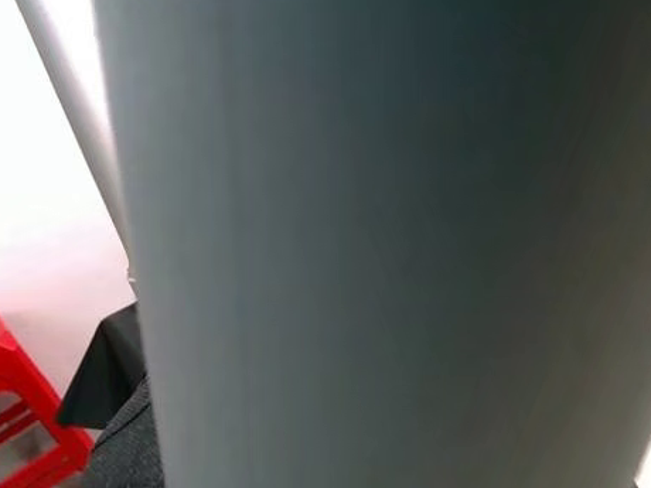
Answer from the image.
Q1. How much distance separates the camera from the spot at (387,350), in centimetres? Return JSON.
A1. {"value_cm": 4.6}

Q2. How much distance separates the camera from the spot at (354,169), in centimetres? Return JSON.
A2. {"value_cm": 4.1}

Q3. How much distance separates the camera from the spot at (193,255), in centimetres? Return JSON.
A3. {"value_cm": 4.9}

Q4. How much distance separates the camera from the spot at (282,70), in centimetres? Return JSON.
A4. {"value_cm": 4.0}

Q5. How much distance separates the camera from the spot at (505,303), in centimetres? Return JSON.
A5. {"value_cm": 4.5}

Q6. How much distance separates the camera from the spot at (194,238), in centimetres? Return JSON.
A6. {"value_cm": 4.8}

